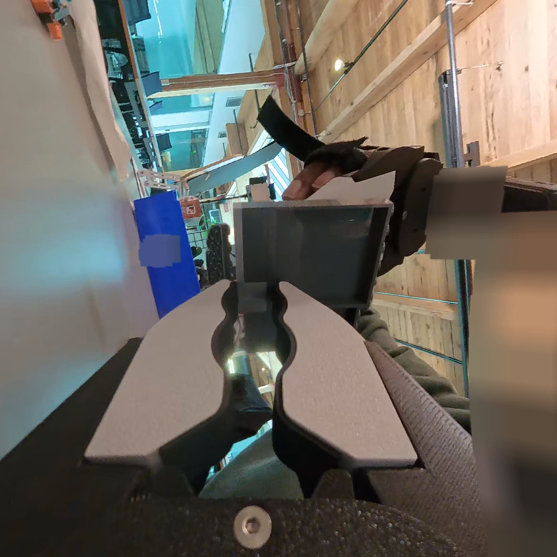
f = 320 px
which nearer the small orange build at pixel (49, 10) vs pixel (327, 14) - The small orange build at pixel (49, 10).
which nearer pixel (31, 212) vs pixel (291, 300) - Pixel (291, 300).
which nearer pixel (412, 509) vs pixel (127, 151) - Pixel (412, 509).
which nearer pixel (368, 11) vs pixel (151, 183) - Pixel (151, 183).
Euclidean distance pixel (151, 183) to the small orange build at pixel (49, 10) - 96.4 cm.
